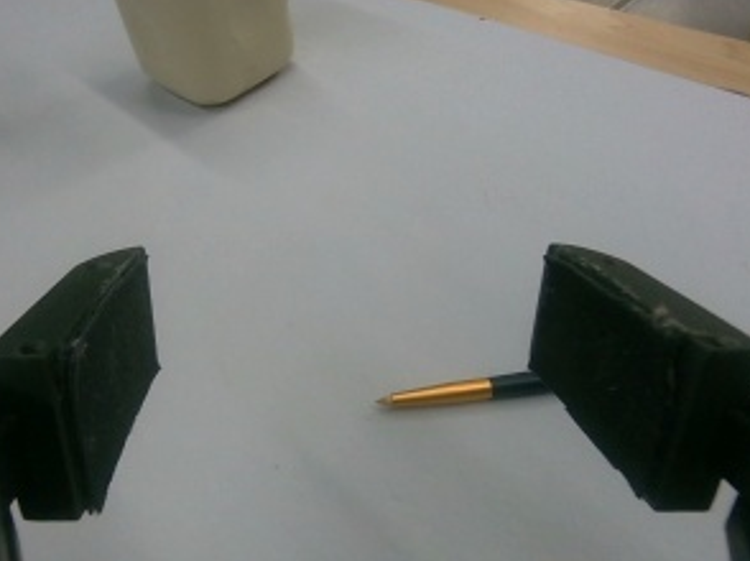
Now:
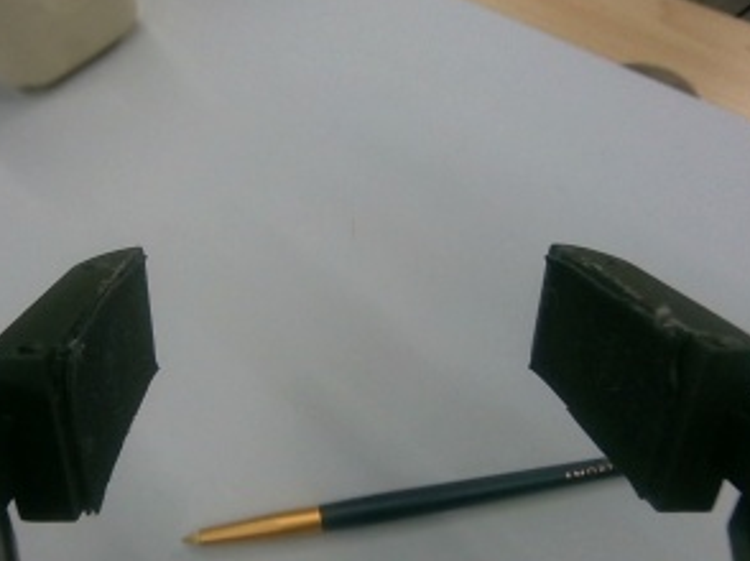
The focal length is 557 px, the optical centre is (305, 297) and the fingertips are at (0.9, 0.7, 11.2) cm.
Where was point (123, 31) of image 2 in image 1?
[282, 66]
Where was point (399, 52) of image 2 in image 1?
[510, 78]
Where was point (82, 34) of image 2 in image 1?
[257, 63]
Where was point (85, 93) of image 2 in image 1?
[252, 110]
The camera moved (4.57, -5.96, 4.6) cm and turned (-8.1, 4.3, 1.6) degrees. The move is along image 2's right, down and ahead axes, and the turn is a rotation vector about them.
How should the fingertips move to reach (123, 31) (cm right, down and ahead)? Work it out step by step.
In image 1: (282, 66)
Lens distortion: small
With the camera's turn undone = (282, 66) rotated by (8.1, -4.3, -1.6) degrees = (228, -33)
Shift in x = 228 − 123 = 105 px
Pixels from centre = 228 − 305 = -77 px
Depth = (focal length × move right − pixels from centre × move ahead) ÷ shift = (557 × 4.57 − (-77) × 4.6) ÷ 105 = (2545.49 − (-354.2)) ÷ 105 = 2899.69 ÷ 105 = 27.6 cm
Right of the camera = (x − centre x) × depth ÷ focal length = (123 − 305) × 27.6 ÷ 557 = -9.0 cm
Down from the camera = (y − centre y) × depth ÷ focal length = (31 − 297) × 27.6 ÷ 557 = -13.2 cm
Offset = (right, down, depth) − fingertips = (-9.0, -13.2, 27.6) − (0.9, 0.7, 11.2) = (-9.9, -13.9, 16.4) cm
Between the fingers? no
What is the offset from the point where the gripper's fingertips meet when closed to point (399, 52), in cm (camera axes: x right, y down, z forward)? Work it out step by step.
In image 1: (510, 78)
Lens distortion: small
With the camera's turn undone = (510, 78) rotated by (8.1, -4.3, -1.6) degrees = (469, -17)
Shift in x = 469 − 399 = 70 px
Pixels from centre = 469 − 305 = 164 px
Depth = (focal length × move right − pixels from centre × move ahead) ÷ shift = (557 × 4.57 − 164 × 4.6) ÷ 70 = (2545.49 − 754.4) ÷ 70 = 1791.09 ÷ 70 = 25.6 cm
Right of the camera = (x − centre x) × depth ÷ focal length = (399 − 305) × 25.6 ÷ 557 = 4.3 cm
Down from the camera = (y − centre y) × depth ÷ focal length = (52 − 297) × 25.6 ÷ 557 = -11.3 cm
Offset = (right, down, depth) − fingertips = (4.3, -11.3, 25.6) − (0.9, 0.7, 11.2) = (3.4, -12.0, 14.4) cm
Between the fingers? no
